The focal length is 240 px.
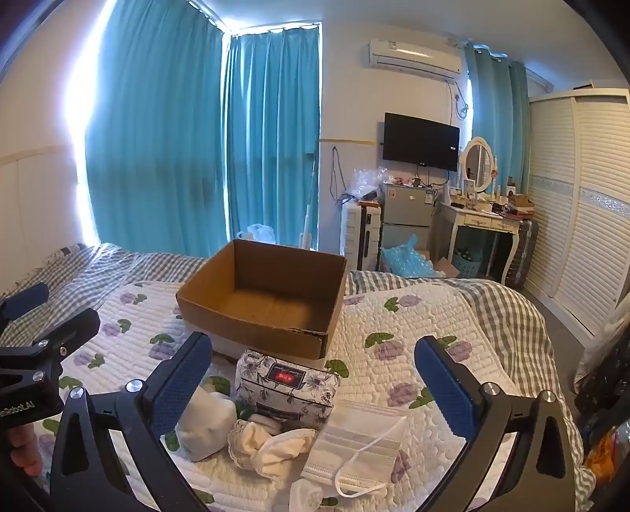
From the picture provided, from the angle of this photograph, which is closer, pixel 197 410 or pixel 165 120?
pixel 197 410

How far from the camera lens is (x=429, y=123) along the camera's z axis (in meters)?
1.696

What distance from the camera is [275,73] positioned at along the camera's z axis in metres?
1.756

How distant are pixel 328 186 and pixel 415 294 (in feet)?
5.963

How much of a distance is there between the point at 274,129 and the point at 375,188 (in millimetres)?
1095

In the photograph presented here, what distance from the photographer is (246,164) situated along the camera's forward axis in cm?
212.0

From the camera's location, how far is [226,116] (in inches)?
74.27

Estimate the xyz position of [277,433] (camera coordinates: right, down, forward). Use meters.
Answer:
(-0.042, 0.194, 0.228)

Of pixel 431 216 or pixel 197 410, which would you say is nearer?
pixel 197 410

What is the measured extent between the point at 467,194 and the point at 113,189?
8.544 feet

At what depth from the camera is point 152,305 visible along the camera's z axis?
17.13 inches

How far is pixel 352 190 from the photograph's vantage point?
189.8 cm

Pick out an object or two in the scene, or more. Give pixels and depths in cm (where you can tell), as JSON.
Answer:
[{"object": "grey checked sheet", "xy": [512, 315], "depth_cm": 31.9}, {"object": "wardrobe", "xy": [583, 217]}, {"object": "small fridge", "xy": [406, 217], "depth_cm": 176.1}, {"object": "dressing table", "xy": [484, 225], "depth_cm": 162.3}, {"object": "floral tissue pack", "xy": [291, 390], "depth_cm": 22.7}, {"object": "empty cardboard box", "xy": [268, 299], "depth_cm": 46.8}]

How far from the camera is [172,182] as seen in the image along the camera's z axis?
4.616ft

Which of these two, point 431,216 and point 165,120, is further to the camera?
point 431,216

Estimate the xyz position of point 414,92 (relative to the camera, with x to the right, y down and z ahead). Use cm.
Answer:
(90.5, -154.8, 164.7)

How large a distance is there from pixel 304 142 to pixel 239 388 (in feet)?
7.224

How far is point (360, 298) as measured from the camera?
49.7cm
